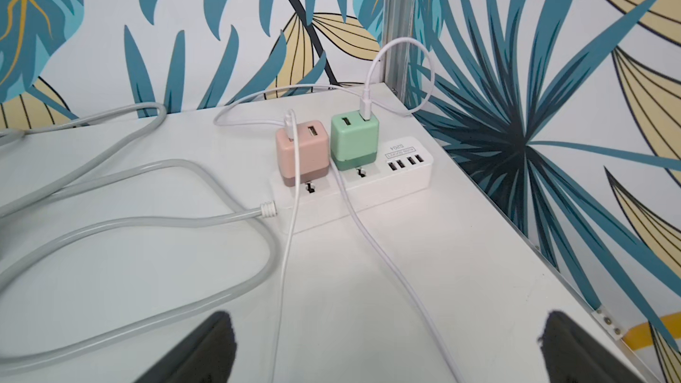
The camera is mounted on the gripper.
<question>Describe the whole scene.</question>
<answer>A white power strip with a pink and a green charger plugged into it sits on a white table. White cables and a thick grey cord run across the tabletop. Behind it are panels with a pattern of blue and yellow leaves.</answer>
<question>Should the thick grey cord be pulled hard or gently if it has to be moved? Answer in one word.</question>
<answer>Gently</answer>
<question>Quick check: fingertips to the power strip at pixel (382, 181), along the approach axis, how far? Answer in cm.</question>
<answer>20.3</answer>
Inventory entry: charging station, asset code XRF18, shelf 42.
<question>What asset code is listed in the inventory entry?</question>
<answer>The asset code is XRF18.</answer>
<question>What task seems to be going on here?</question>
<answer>Plugging in or unplugging chargers</answer>
